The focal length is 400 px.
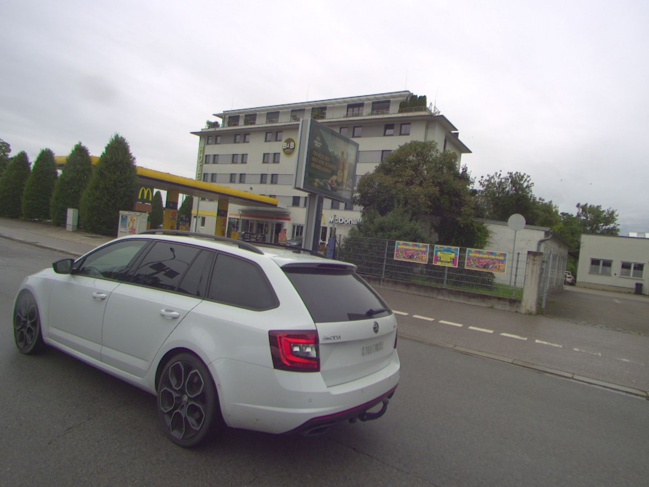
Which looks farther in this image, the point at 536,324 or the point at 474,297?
the point at 474,297

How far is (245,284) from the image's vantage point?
9.47 feet

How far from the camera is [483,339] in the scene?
8.03 metres

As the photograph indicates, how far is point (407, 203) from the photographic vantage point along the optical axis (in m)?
17.1

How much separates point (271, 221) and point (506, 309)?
44372 millimetres

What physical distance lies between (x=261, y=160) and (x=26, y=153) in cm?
2597

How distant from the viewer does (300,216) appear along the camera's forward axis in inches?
2003

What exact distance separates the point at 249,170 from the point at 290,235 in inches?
470

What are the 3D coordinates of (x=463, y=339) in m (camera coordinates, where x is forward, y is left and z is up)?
(7.94, -2.85, -1.88)

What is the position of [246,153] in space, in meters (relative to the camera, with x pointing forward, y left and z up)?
(57.34, 10.88, 12.12)

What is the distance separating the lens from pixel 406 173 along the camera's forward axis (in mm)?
17193

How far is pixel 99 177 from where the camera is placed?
85.3 ft

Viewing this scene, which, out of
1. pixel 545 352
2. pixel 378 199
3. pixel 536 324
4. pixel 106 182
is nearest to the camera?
pixel 545 352

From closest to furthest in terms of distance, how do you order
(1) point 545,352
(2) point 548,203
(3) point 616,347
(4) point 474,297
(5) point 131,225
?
(1) point 545,352 < (3) point 616,347 < (4) point 474,297 < (5) point 131,225 < (2) point 548,203

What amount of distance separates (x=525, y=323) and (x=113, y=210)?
24.4 meters

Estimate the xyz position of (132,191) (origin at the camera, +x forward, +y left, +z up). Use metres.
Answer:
(26.66, 12.26, 3.16)

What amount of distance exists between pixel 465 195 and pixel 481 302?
21.5ft

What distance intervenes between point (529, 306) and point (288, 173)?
44174mm

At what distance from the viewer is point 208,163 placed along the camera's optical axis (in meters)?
62.0

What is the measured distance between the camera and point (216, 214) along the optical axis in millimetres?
60224

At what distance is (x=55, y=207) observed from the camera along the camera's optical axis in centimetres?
2906

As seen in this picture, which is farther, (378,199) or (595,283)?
(595,283)
